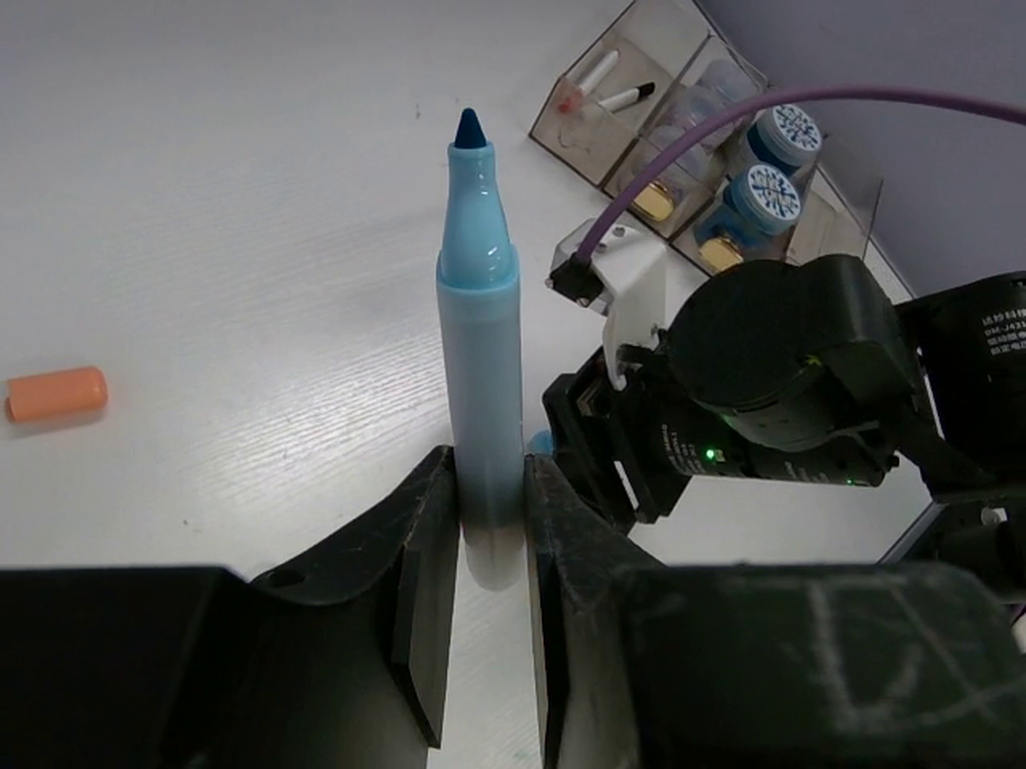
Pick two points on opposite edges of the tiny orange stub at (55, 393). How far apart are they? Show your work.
True span ≈ 2.3 cm
Edge pixels: (52, 371), (59, 416)
Apparent span = √((59 − 52)² + (416 − 371)²) = 46 px
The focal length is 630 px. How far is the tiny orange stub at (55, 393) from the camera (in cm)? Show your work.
Distance = focal length × true span / apparent span = 630 × 2.3 / 46 = 31.5 cm
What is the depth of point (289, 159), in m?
0.44
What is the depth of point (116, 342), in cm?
34.5
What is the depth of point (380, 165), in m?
0.47
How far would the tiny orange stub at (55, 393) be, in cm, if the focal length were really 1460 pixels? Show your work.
Distance = focal length × true span / apparent span = 1460 × 2.3 / 46 = 73.0 cm
